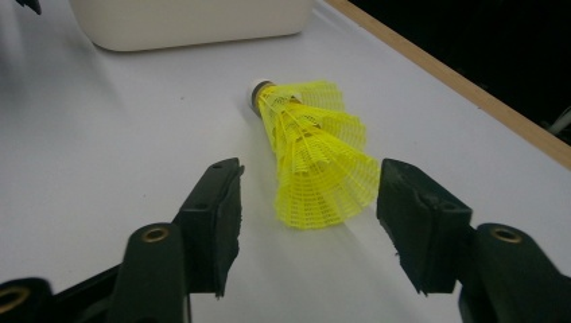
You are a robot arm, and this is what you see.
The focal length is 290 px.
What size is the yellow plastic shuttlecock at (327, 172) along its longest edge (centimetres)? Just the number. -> 9.6
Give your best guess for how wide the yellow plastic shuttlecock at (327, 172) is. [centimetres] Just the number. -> 6.1
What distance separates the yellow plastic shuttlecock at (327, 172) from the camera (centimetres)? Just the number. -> 19.9
